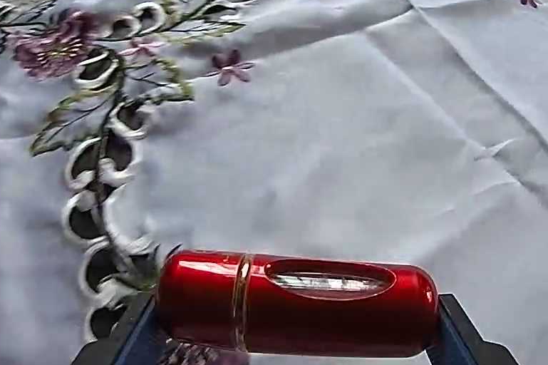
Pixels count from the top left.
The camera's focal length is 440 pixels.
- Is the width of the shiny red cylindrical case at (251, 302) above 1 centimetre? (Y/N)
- Y
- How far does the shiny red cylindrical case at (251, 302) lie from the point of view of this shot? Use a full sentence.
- Seen from the camera, the shiny red cylindrical case at (251, 302) lies at a depth of 0.101 metres.
